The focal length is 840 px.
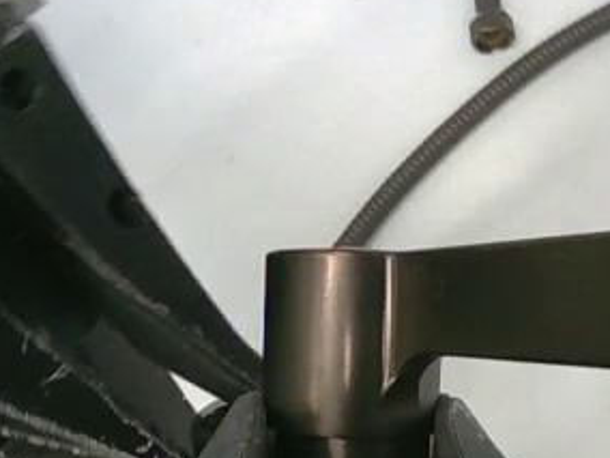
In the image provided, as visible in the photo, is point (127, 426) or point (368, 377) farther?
point (127, 426)

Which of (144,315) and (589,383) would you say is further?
(589,383)

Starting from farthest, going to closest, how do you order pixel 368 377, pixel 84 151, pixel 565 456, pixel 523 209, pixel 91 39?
pixel 91 39 > pixel 523 209 > pixel 565 456 > pixel 84 151 > pixel 368 377

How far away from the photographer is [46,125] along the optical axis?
16.6cm

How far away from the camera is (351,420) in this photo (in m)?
0.126

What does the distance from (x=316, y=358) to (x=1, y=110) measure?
7.8 cm

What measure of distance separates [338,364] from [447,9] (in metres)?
0.406

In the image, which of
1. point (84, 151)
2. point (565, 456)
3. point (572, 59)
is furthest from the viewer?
point (572, 59)

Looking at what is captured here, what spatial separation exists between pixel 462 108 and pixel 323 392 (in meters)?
0.354

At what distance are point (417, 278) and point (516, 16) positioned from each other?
39.7 centimetres

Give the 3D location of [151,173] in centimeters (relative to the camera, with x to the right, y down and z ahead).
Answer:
(-8.8, -3.1, 49.9)

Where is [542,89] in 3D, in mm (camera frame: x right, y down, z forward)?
(130, -76, 461)

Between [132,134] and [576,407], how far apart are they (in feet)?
0.981

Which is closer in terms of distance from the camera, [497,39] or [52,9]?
[497,39]

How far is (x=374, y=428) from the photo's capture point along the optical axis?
4.95 inches

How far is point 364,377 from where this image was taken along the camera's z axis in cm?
12.6

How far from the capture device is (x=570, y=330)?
0.099 m

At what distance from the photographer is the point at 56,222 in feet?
0.553

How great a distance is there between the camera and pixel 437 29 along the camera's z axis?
493 mm

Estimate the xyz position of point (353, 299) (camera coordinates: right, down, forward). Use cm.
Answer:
(0.7, 1.1, 12.7)

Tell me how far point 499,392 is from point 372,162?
0.146 metres

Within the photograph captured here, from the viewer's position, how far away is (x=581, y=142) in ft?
1.449

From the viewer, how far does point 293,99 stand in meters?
0.497
